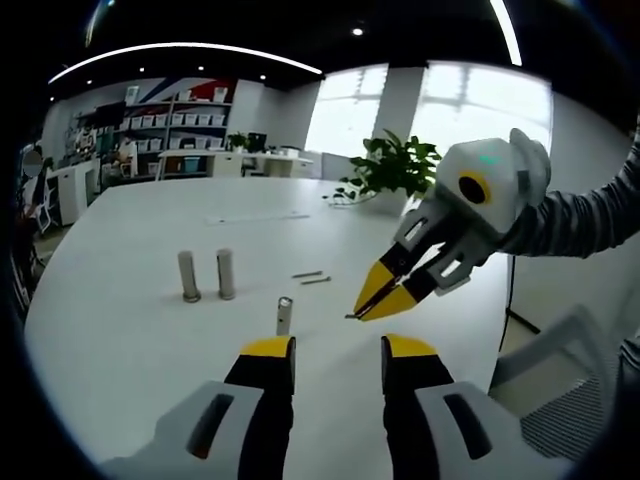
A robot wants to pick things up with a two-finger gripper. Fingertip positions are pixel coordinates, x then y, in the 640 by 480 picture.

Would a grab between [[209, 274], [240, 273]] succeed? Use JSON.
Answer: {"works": true}

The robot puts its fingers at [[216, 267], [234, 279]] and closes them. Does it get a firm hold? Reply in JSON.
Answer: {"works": true}

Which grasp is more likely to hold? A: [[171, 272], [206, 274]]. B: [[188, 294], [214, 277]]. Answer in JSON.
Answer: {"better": "A", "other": "misses"}

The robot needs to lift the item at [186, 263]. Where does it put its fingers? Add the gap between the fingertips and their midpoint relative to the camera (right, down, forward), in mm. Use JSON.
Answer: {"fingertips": [[170, 288], [204, 264]], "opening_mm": 65, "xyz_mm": [-178, 38, 213]}

